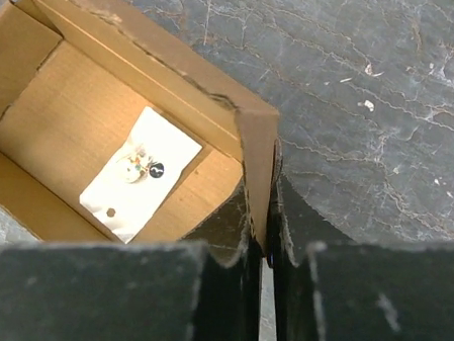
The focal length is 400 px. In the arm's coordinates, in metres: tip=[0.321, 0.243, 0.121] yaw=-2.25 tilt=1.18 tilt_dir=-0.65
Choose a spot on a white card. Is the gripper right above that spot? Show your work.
White card: at (137, 179)
Going straight down, the gripper lands at: (277, 201)
Error right in the picture ≈ -0.089 m
Error up in the picture ≈ 0.013 m
Picture right, in the arm's axes = (cos(yaw), sin(yaw)) = (cos(-2.25), sin(-2.25)) = (-0.628, -0.778)
Picture up, in the arm's axes = (-sin(yaw), cos(yaw)) = (0.778, -0.628)
Move = error right · picture right + error up · picture up = -0.089 · (-0.628, -0.778) + 0.013 · (0.778, -0.628) = (0.066, 0.061) m
Target = tip + move = (0.321, 0.243) + (0.066, 0.061) = (0.387, 0.304) m
Length of the move = √(0.066² + 0.061²) = 0.090 m
Lined up (within 0.02 m)? 0.090 ≥ 0.02, so no
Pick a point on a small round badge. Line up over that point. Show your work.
Small round badge: at (157, 169)
Going straight down, the gripper lands at: (277, 201)
Error right in the picture ≈ -0.076 m
Error up in the picture ≈ 0.019 m
Picture right, in the arm's axes = (cos(yaw), sin(yaw)) = (cos(-2.25), sin(-2.25)) = (-0.628, -0.778)
Picture up, in the arm's axes = (-sin(yaw), cos(yaw)) = (0.778, -0.628)
Move = error right · picture right + error up · picture up = -0.076 · (-0.628, -0.778) + 0.019 · (0.778, -0.628) = (0.063, 0.047) m
Target = tip + move = (0.321, 0.243) + (0.063, 0.047) = (0.384, 0.290) m
Length of the move = √(0.063² + 0.047²) = 0.079 m
Lined up to begin with (within 0.02 m)? 0.079 ≥ 0.02, so no
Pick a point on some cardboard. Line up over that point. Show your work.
Cardboard: at (52, 88)
Going straight down, the gripper lands at: (277, 201)
Error right in the picture ≈ -0.153 m
Error up in the picture ≈ 0.077 m
Picture right, in the arm's axes = (cos(yaw), sin(yaw)) = (cos(-2.25), sin(-2.25)) = (-0.628, -0.778)
Picture up, in the arm's axes = (-sin(yaw), cos(yaw)) = (0.778, -0.628)
Move = error right · picture right + error up · picture up = -0.153 · (-0.628, -0.778) + 0.077 · (0.778, -0.628) = (0.156, 0.071) m
Target = tip + move = (0.321, 0.243) + (0.156, 0.071) = (0.477, 0.314) m
Length of the move = √(0.156² + 0.071²) = 0.171 m
Lined up to begin with (within 0.02 m)? 0.171 ≥ 0.02, so no
